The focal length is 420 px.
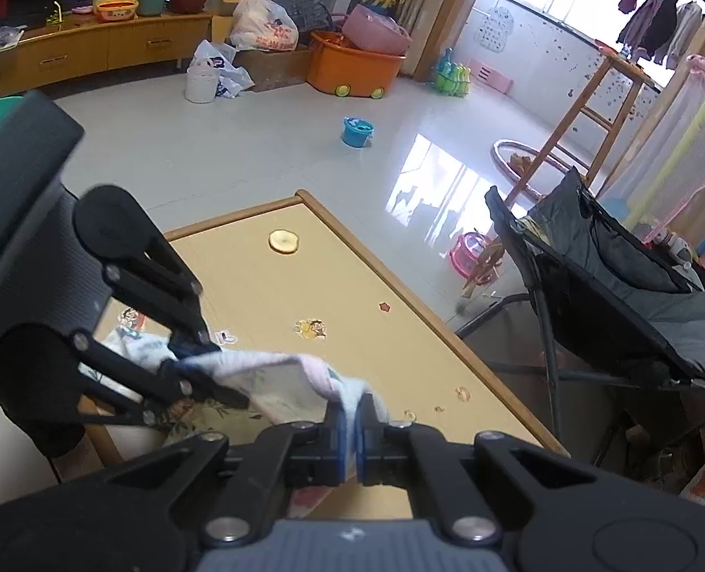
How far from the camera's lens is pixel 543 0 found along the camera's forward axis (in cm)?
312.3

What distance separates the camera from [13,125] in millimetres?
106

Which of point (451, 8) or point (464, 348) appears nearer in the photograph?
point (464, 348)

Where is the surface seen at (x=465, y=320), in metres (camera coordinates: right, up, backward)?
(0.342, -0.102, -1.242)

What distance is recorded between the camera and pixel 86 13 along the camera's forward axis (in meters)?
1.252

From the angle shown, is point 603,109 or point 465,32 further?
point 465,32

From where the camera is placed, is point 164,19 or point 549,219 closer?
point 549,219

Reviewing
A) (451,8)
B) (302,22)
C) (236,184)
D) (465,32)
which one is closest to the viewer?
(236,184)

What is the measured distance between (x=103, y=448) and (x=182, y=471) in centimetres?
27.4

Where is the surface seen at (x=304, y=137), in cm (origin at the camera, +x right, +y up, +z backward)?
(-20.4, 63.7, -172.1)

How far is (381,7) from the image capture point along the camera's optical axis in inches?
91.88

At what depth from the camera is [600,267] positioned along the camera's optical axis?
1.016m

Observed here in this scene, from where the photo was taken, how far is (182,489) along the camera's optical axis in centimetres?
6.0

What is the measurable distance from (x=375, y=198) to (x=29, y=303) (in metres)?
1.486

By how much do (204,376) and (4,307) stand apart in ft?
0.363

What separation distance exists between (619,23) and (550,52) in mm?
851

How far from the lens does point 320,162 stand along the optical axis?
1.624 metres

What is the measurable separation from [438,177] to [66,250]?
186.1cm

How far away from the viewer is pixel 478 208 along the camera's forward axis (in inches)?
70.64

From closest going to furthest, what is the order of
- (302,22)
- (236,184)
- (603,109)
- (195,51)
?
(236,184) < (195,51) < (302,22) < (603,109)

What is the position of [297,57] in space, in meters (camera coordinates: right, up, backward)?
(-0.281, 1.185, -1.945)

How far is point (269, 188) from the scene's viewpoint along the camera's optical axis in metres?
1.399

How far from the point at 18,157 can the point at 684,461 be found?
1.329m
